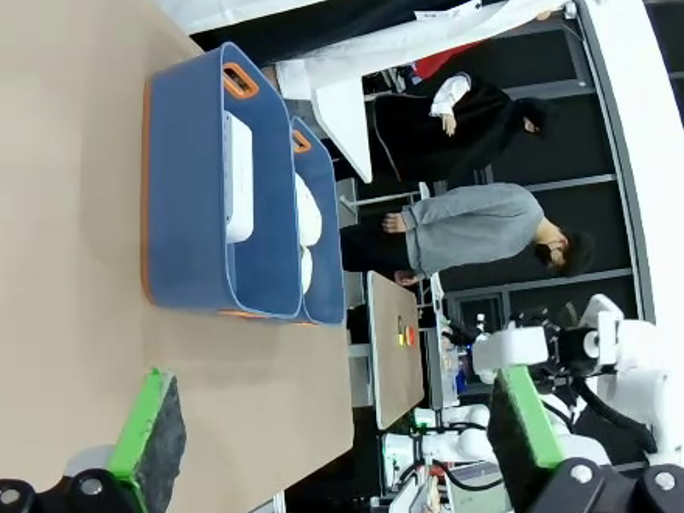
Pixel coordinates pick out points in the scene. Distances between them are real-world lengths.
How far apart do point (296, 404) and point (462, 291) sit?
14.497 feet

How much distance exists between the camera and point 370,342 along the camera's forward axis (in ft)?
6.968

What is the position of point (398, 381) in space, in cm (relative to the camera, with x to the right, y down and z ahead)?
(25.4, 55.5, 245.2)

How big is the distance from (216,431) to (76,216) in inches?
11.93

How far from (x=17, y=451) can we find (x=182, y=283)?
0.218m

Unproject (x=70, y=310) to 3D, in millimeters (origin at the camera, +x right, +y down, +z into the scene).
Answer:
(-213, 44, 408)

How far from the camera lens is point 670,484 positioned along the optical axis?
9.2 centimetres

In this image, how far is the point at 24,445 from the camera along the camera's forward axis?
0.333 meters

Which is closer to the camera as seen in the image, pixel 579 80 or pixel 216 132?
pixel 216 132

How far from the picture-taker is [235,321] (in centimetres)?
70.2

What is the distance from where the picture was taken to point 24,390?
34.4 centimetres

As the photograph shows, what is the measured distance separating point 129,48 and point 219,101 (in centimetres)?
12.5

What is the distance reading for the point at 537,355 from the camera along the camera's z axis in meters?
0.765

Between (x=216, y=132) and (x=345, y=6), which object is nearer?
(x=216, y=132)

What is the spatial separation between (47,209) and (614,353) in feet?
2.645

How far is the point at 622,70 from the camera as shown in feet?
14.612

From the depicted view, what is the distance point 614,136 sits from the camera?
4552 mm

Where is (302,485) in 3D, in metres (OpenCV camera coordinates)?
(-0.156, 0.957, 2.217)

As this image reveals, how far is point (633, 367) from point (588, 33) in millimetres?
4822

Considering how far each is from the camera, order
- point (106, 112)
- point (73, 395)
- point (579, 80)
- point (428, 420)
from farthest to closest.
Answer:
point (579, 80), point (428, 420), point (106, 112), point (73, 395)

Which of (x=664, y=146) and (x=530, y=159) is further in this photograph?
(x=530, y=159)

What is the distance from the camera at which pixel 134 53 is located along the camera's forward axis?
1.758 ft

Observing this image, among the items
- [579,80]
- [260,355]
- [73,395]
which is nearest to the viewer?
[73,395]
